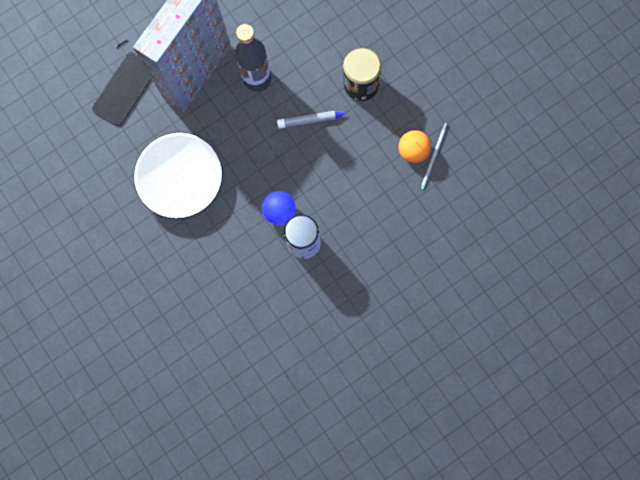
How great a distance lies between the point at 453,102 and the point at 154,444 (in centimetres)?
91.2

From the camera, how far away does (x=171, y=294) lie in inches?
69.75

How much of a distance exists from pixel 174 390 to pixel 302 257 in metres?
0.362

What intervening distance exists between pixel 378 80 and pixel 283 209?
322 mm

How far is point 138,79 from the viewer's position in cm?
184.9

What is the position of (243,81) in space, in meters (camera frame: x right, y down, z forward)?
(-0.158, -0.328, 1.833)

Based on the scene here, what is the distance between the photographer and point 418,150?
175.4 centimetres

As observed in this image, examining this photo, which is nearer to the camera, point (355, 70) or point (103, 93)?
point (355, 70)

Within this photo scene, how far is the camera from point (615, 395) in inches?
67.33

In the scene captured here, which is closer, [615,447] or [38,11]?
[615,447]

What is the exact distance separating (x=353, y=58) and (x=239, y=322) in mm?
567

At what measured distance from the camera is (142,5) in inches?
74.35

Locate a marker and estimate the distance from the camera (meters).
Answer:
(309, 119), 1.812 meters

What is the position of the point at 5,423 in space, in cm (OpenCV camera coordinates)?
(-61.6, 35.9, 173.4)

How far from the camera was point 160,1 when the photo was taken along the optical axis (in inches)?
74.37

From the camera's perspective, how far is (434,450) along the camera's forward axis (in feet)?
5.581

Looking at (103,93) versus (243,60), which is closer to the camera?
(243,60)

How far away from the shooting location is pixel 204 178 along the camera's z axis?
1809 mm
